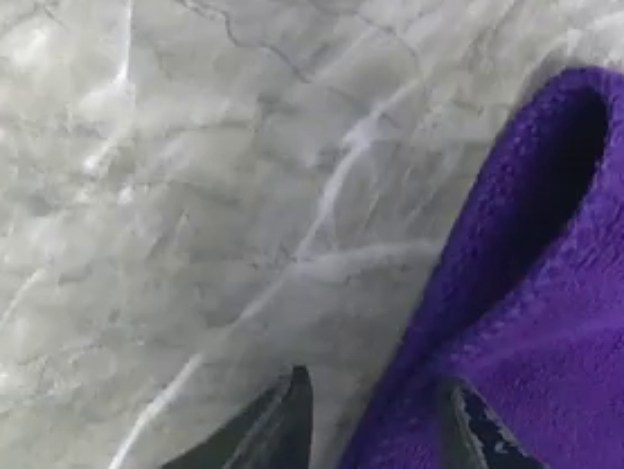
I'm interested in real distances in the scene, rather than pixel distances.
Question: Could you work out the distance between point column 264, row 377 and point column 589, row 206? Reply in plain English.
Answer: Measured in 3D, the distance from point column 264, row 377 to point column 589, row 206 is 2.4 inches.

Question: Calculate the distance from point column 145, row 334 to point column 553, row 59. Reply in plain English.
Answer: Straight-line distance, point column 145, row 334 to point column 553, row 59: 3.1 inches.

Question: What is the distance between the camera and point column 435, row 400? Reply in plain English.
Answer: The range from the camera to point column 435, row 400 is 5.8 inches.

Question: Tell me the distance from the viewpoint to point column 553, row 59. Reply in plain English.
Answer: The depth of point column 553, row 59 is 5.5 inches.

